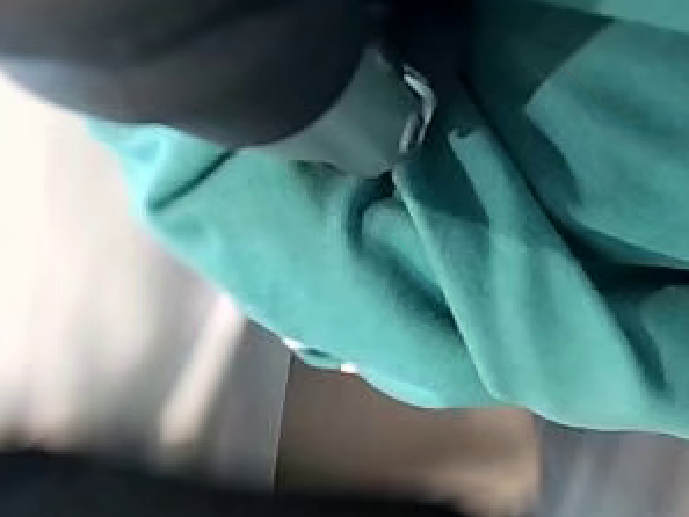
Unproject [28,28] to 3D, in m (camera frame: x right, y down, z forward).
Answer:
(-0.028, -0.021, 0.067)

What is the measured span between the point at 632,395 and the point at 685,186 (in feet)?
0.13

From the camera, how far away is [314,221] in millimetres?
126

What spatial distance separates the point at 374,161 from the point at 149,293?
0.636 feet

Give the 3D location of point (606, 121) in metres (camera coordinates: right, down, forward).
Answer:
(0.041, -0.022, 0.104)

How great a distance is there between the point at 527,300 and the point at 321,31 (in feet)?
0.20

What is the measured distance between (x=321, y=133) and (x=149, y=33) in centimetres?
2.9

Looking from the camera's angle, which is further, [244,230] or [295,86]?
[244,230]

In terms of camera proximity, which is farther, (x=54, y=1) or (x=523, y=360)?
(x=523, y=360)

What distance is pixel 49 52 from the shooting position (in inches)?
2.76

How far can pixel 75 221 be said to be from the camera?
0.27 m

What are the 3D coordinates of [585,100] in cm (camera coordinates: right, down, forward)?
(3.8, -2.5, 10.5)

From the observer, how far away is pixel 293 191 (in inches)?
4.95

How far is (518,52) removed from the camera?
0.11m

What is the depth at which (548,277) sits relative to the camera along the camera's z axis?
11.4cm

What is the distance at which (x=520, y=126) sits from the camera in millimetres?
110

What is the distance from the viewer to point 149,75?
7.3 centimetres

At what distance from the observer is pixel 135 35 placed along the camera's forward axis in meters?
0.07

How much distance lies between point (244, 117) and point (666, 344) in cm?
8.5

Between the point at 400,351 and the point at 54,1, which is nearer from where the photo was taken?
the point at 54,1
